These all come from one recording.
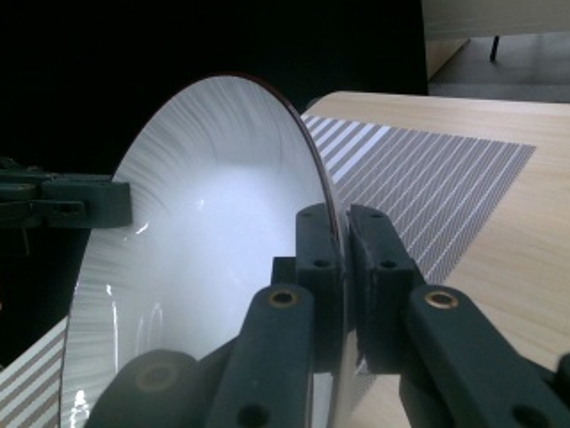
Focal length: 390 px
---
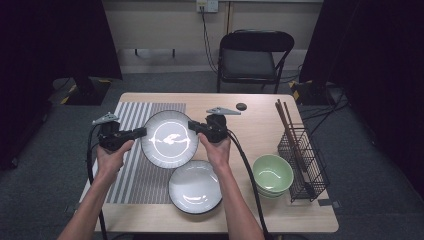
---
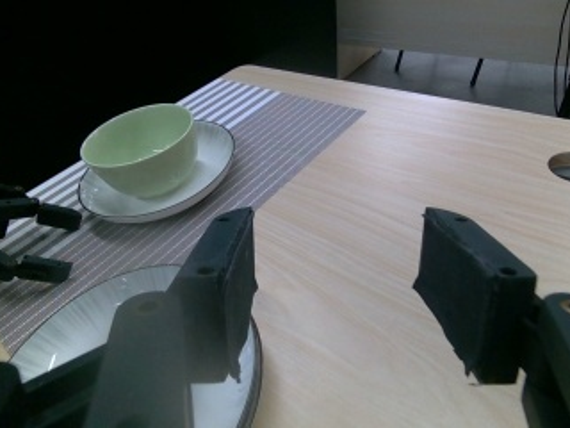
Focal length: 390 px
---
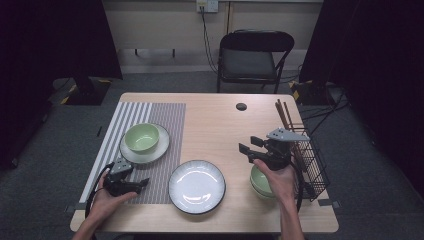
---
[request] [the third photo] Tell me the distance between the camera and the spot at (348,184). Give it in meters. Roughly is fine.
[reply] 0.40 m
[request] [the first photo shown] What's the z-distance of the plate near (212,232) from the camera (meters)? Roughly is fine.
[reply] 0.19 m
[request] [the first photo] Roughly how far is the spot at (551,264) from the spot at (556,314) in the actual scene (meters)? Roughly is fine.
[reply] 0.04 m
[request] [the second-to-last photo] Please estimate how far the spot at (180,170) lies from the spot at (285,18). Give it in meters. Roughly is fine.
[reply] 1.30 m
